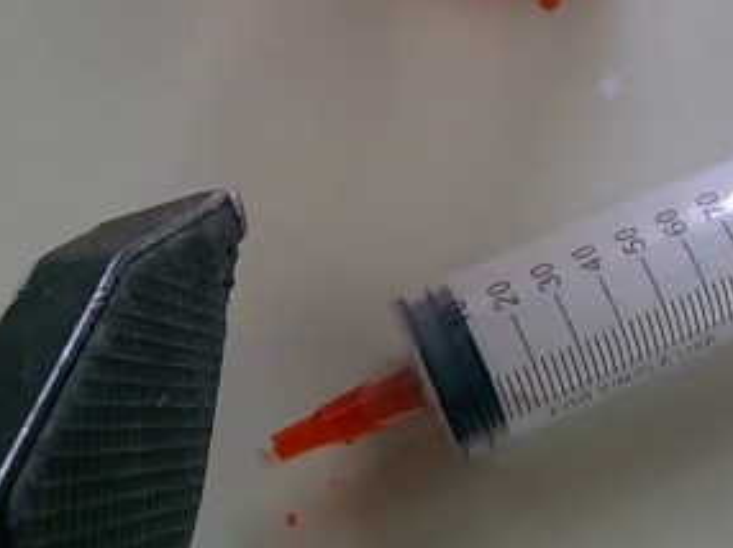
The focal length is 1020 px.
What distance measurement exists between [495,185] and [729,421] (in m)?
0.078

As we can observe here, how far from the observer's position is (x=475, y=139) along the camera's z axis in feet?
0.811

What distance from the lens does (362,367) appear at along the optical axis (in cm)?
23.8

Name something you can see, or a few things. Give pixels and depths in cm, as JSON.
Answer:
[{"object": "syringe", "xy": [688, 280], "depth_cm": 21.0}]

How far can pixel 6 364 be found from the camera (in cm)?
7.1

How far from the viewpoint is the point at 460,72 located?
250 millimetres

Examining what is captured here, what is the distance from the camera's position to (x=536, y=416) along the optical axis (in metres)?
0.211

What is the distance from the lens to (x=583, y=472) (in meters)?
0.232

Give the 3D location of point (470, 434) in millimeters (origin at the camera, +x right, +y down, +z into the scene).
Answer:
(22, 32, 210)

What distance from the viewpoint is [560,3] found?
25.3cm

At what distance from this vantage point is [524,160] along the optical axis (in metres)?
0.246

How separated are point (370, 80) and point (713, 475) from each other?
124 mm

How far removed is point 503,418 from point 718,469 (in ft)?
0.193

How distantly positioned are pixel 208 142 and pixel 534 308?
0.092m

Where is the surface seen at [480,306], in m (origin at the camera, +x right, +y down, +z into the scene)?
(0.024, 0.006, 0.209)
